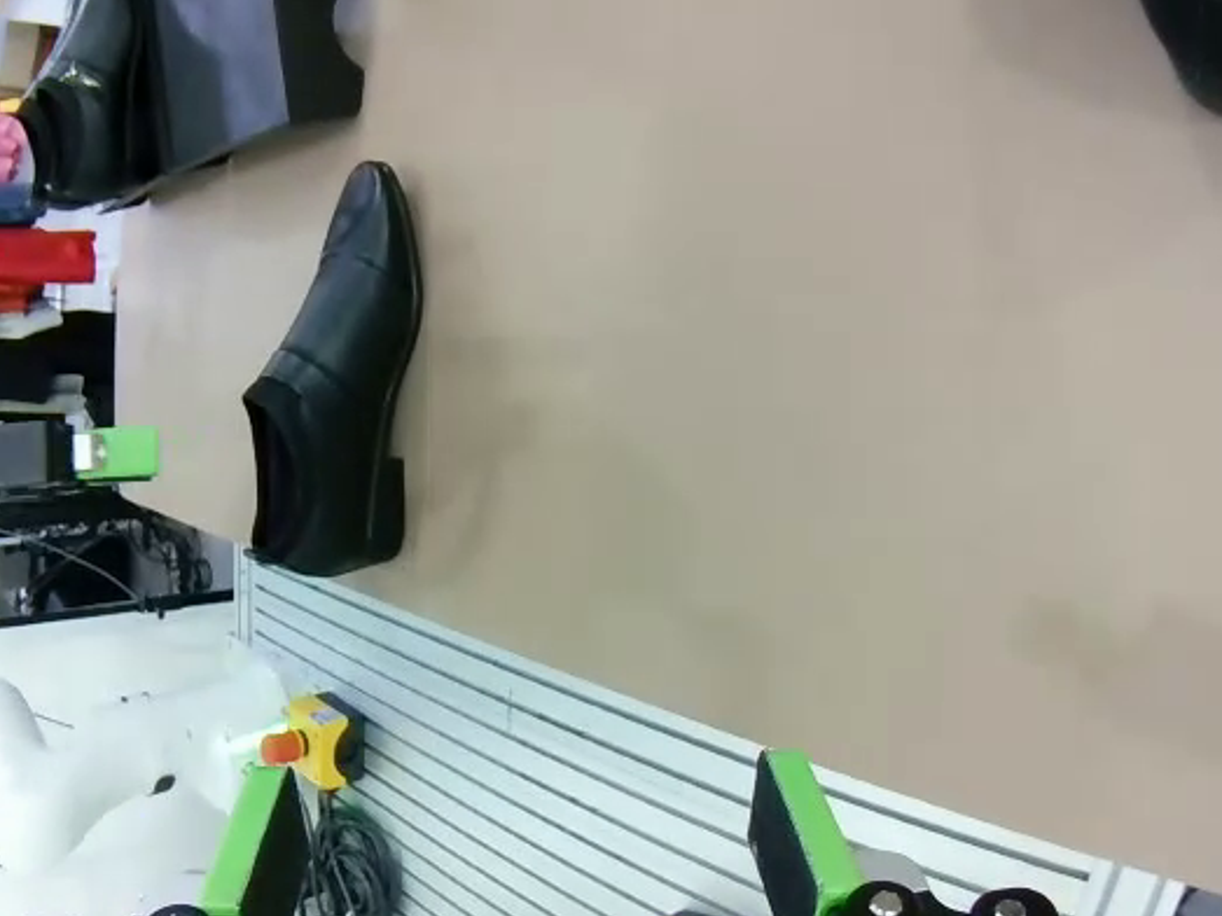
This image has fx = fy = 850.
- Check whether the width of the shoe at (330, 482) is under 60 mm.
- no
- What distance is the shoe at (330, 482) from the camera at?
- ~50.5 cm
